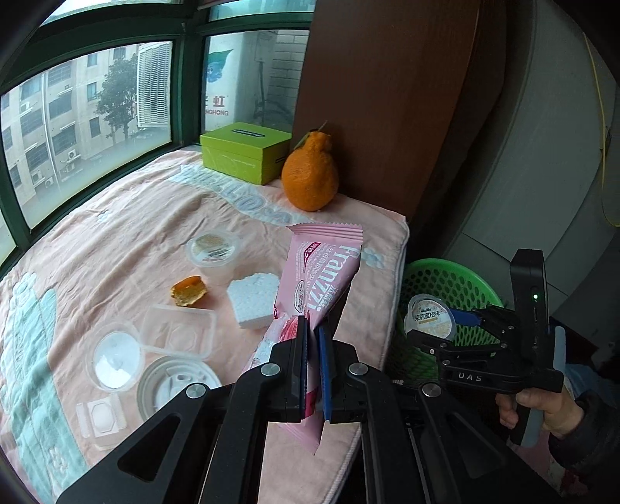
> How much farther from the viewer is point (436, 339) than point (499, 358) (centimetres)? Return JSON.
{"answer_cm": 5.7}
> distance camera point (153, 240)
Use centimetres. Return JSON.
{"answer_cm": 33.1}
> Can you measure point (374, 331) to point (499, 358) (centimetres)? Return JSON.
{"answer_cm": 15.9}
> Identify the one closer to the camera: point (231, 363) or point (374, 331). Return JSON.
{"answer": "point (231, 363)"}
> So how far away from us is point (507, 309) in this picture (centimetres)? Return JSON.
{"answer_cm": 20.6}
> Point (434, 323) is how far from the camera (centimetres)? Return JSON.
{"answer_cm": 24.9}
